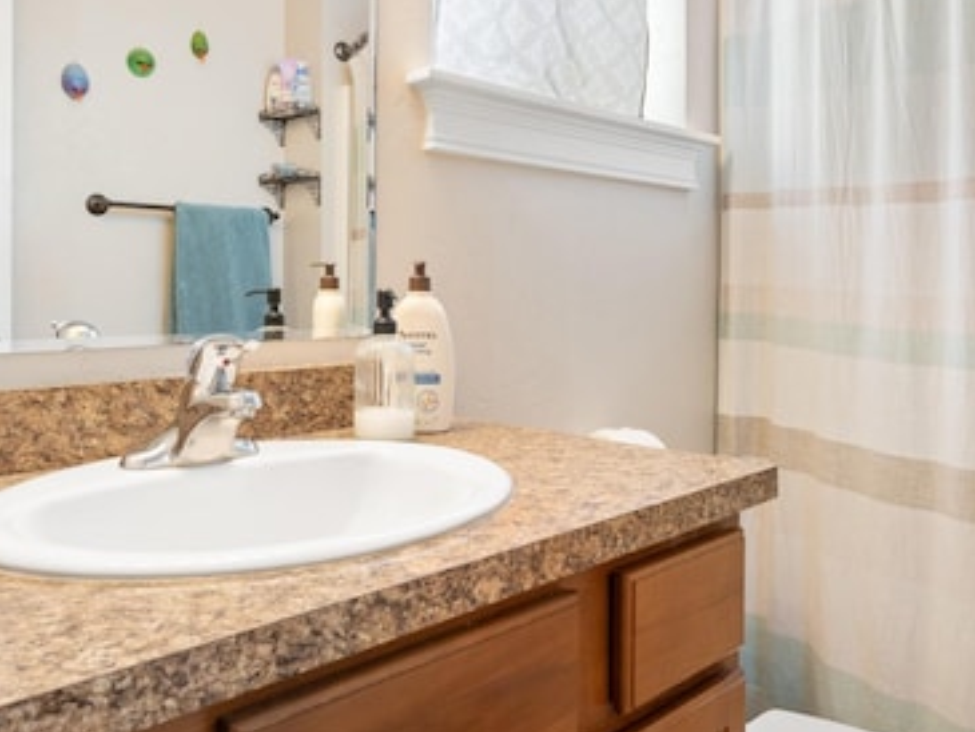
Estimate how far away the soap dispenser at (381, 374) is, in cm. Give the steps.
Endpoints: (385, 290), (385, 440)
Physical span ≈ 19.6 cm
Span in the image = 440 − 290 = 150 px
Focal length ≈ 830 px
Distance = focal length × physical span / span in the image = 830 × 19.6 / 150 = 108.5 cm
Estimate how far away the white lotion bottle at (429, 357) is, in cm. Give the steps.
Endpoints: (413, 264), (449, 429)
Physical span ≈ 23.2 cm
Span in the image = √((449 − 413)² + (429 − 264)²) = 169 px
Distance = focal length × physical span / span in the image = 830 × 23.2 / 169 = 113.9 cm
